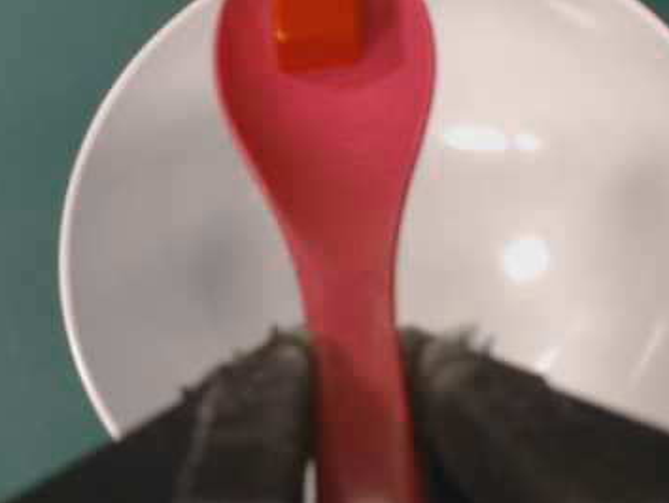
I need to know if the surface at (x=613, y=214) is closer than 10 cm to the camera. Return JSON.
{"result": false}
Can you tell how far the surface at (x=541, y=10) is from the camera, in cm? Roughly is fine. Return JSON.
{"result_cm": 30}
Guess how far the surface at (x=99, y=127) is from the lens. [cm] Roughly is fine. Return JSON.
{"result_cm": 29}
Along the viewing direction, how far away is the surface at (x=191, y=48), in cm? Roughly is fine. Return JSON.
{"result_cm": 30}
